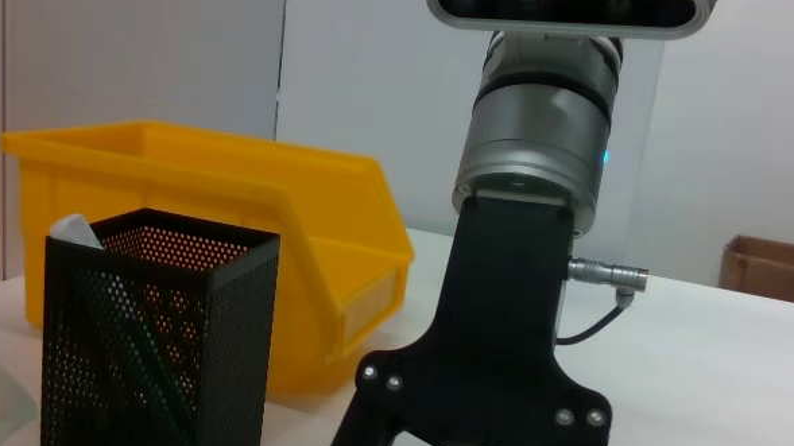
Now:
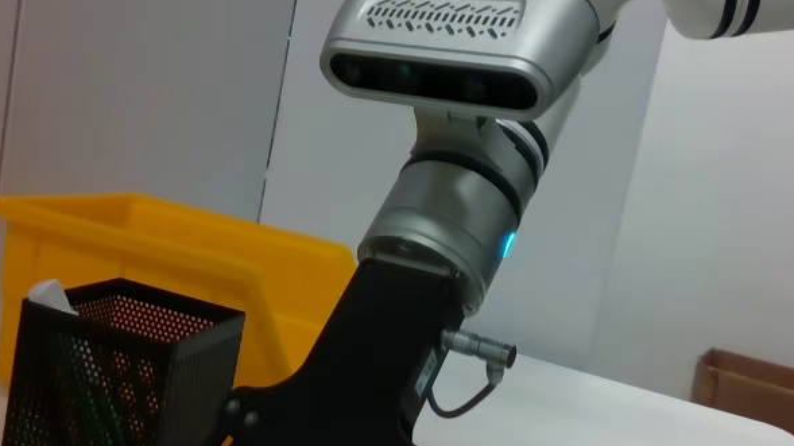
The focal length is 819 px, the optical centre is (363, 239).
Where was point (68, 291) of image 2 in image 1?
[93, 226]
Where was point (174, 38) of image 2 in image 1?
out of view
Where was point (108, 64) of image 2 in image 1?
out of view
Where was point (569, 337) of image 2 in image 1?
[604, 235]
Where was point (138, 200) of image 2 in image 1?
[151, 126]
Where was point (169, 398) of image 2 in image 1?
[210, 328]
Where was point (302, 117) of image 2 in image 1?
[311, 28]
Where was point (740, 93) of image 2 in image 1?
out of view
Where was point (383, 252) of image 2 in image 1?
moved
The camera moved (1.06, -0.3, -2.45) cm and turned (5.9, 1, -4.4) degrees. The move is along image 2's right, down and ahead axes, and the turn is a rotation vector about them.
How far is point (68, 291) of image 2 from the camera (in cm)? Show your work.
Same point in image 1: (93, 226)
Lens distortion: small
Corrected for the turn = (93, 226) rotated by (-5.9, -1, 4.4) degrees = (75, 289)
Parallax in x = 75 − 68 = 7 px, too small to triangulate
Depth ≈ 36.7 cm
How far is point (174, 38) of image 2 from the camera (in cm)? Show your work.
Same point in image 1: out of view, so can't triangulate
Depth ≈ 74.4 cm
